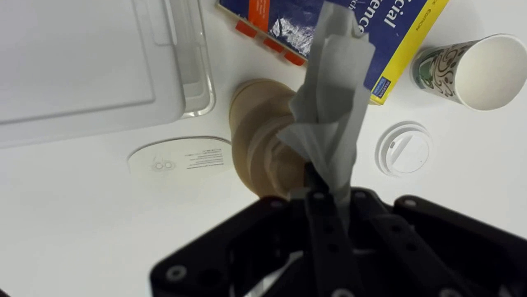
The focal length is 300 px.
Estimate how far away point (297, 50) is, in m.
0.367
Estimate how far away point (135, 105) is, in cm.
28.7
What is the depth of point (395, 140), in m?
0.448
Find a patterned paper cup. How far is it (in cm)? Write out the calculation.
Pixel: (472, 71)
Edges: (465, 43), (479, 110)
Span in the image = sqrt((479 - 465)^2 + (110 - 43)^2) = 68 px
True span ≈ 7.7 cm
Depth = focal length * true span / span in the image = 300 * 7.7 / 68 = 34.0 cm
